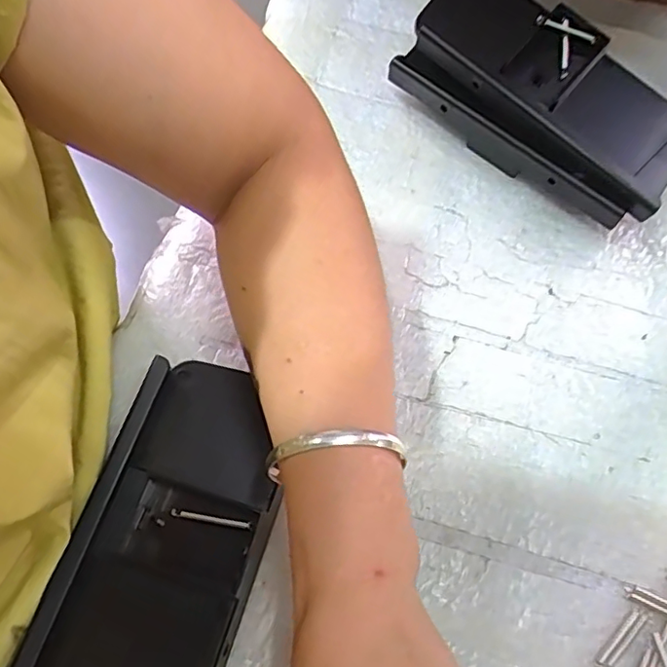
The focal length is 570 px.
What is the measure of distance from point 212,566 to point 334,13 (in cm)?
37.2

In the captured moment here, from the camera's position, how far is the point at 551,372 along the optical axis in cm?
31.9

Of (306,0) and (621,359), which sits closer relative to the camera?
(621,359)

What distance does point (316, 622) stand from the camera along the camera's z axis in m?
0.19

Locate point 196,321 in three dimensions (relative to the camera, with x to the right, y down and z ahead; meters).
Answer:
(-0.075, -0.006, 0.311)

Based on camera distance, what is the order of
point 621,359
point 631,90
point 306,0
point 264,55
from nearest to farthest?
point 264,55, point 621,359, point 631,90, point 306,0

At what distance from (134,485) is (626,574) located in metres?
0.24

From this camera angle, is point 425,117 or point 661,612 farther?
point 425,117

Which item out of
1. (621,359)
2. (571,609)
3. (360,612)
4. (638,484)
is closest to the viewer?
(360,612)

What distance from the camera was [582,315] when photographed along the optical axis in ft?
1.10

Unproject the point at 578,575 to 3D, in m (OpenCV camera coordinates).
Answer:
(0.117, 0.116, 0.272)

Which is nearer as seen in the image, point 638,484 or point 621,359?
point 638,484

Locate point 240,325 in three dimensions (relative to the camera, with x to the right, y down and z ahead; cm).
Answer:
(-4.1, -0.3, 24.8)

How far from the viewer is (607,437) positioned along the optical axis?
0.998 ft

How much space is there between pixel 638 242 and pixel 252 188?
24.9 centimetres

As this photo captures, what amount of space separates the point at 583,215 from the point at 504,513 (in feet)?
0.62

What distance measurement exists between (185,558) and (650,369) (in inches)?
10.46

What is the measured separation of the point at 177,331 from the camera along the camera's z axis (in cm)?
30.8

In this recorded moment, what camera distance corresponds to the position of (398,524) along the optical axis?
0.675 ft

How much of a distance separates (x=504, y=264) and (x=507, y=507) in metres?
0.14

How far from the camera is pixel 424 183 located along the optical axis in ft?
1.19

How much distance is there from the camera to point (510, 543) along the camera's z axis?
27.7 centimetres

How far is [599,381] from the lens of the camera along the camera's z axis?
31.8 centimetres
